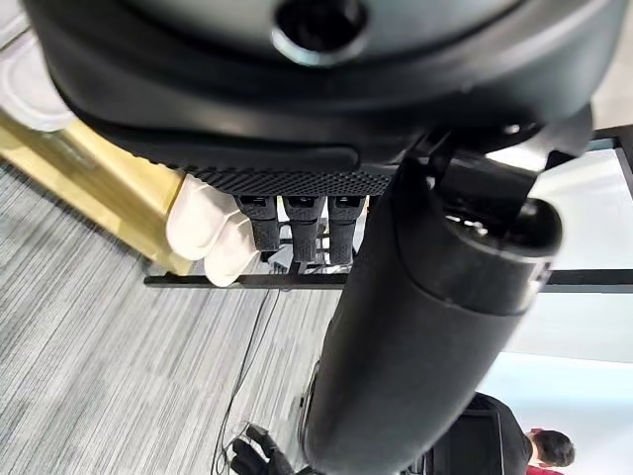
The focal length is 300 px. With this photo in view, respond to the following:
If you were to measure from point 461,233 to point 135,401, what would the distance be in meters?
0.89

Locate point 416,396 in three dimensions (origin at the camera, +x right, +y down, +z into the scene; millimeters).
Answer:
(20, 34, 69)

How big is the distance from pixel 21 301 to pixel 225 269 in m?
0.35

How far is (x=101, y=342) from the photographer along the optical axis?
637 mm

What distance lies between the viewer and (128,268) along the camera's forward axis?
2.253ft

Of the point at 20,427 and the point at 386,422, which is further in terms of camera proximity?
the point at 20,427

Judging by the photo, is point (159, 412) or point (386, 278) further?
point (159, 412)

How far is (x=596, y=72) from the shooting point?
0.155ft

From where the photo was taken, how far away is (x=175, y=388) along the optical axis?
2.623ft

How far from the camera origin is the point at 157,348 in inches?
29.68

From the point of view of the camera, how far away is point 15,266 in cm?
51.2

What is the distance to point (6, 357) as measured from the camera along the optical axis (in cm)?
50.0

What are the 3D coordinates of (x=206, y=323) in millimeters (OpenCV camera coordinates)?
(-369, 214, 885)

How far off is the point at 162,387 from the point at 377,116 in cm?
91.7

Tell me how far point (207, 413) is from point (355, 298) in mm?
1016

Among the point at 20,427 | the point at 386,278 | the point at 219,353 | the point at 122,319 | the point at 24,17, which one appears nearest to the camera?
the point at 386,278

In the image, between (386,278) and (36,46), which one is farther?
(36,46)

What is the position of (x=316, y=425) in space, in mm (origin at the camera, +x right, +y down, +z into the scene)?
(-4, 51, 87)

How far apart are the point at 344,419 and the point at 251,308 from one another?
1.03 m

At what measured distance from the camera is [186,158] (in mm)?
66

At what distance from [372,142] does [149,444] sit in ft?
3.15

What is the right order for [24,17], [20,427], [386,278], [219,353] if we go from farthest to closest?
[219,353] > [20,427] > [24,17] > [386,278]

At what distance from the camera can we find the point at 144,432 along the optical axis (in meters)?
0.73
